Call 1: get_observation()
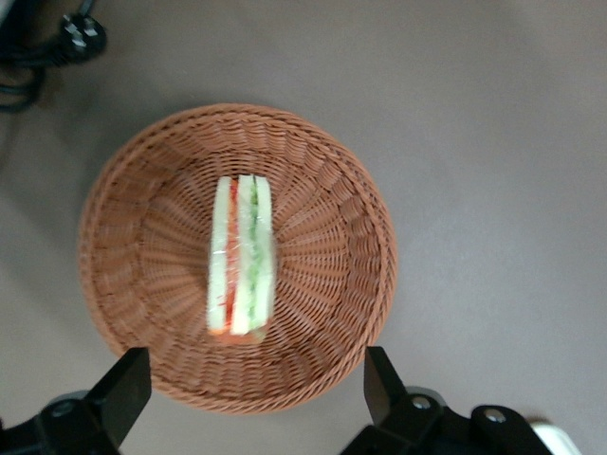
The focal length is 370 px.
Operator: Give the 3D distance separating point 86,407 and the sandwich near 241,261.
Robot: around 20.4 cm
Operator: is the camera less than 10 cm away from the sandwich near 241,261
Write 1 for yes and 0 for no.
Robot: 0
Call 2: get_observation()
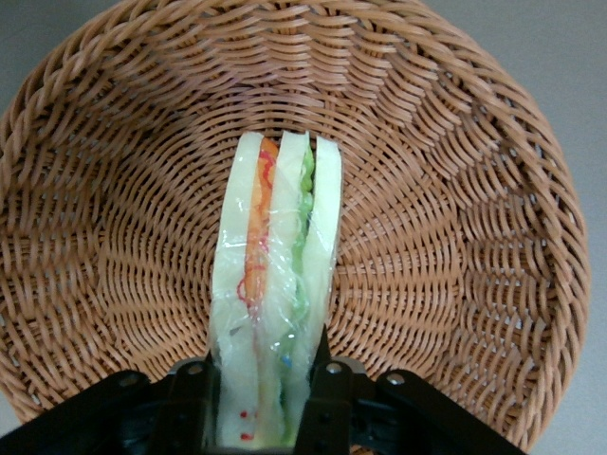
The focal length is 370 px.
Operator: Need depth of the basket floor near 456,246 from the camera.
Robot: around 20.6 cm
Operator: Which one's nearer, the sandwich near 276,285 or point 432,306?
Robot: the sandwich near 276,285
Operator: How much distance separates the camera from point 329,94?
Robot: around 19.2 cm
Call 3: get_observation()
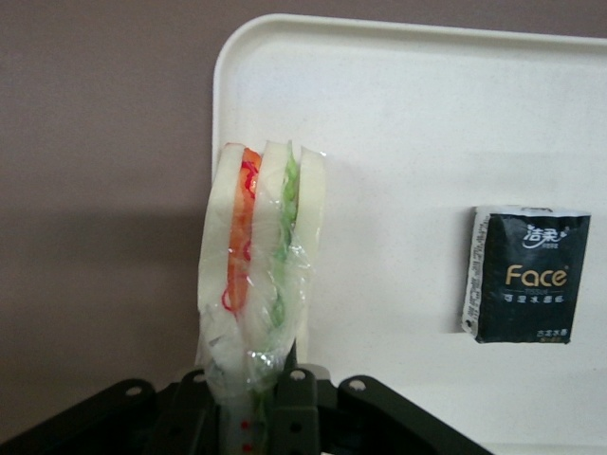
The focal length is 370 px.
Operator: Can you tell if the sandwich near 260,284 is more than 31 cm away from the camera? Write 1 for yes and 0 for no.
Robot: 0
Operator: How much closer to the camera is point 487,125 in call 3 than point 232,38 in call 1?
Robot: 15.4 cm
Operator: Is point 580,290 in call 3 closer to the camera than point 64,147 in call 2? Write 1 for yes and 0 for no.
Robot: 0
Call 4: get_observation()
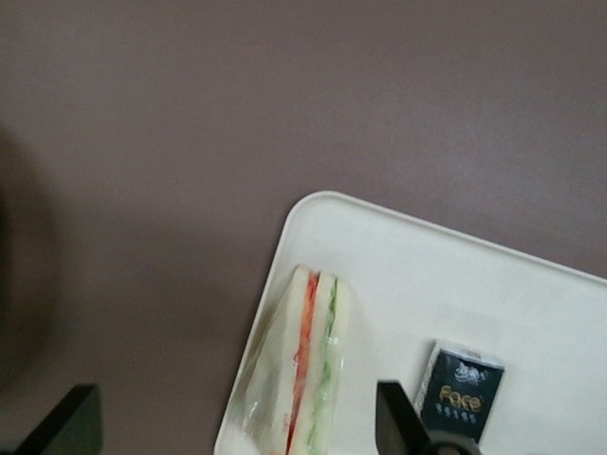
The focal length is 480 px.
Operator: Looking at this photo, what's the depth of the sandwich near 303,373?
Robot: around 36.6 cm
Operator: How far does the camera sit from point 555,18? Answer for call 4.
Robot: around 38.0 cm
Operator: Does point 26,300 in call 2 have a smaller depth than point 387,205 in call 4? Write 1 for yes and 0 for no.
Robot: 1
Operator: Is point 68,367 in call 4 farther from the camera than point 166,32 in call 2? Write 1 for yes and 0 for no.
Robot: 1
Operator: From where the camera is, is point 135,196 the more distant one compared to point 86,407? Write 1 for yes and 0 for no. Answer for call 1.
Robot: 1
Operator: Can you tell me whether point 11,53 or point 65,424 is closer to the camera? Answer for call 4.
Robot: point 65,424
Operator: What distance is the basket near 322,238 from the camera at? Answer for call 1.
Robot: around 37.7 cm
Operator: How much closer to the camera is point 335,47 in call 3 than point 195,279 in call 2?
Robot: 3.0 cm
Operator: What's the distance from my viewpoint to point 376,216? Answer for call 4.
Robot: around 39.2 cm
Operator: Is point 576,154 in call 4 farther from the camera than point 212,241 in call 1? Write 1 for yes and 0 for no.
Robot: 1
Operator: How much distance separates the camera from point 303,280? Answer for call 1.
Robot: around 38.4 cm
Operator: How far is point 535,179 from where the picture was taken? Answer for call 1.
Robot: around 37.8 cm
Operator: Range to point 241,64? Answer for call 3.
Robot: around 19.4 cm
